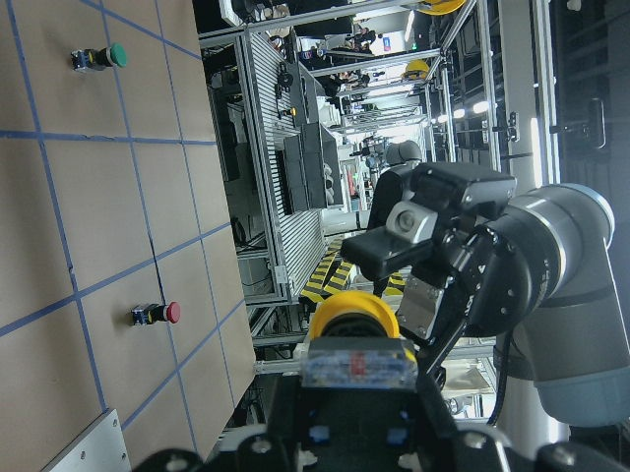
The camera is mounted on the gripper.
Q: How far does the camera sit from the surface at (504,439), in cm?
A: Estimated at 45.1 cm.
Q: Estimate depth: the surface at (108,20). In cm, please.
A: About 85.8 cm.
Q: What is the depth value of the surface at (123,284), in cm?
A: It's 81.4 cm away.
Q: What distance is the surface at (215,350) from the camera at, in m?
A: Roughly 1.160 m.
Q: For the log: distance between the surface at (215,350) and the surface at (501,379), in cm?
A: ~86.7 cm
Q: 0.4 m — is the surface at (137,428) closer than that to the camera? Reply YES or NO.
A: NO
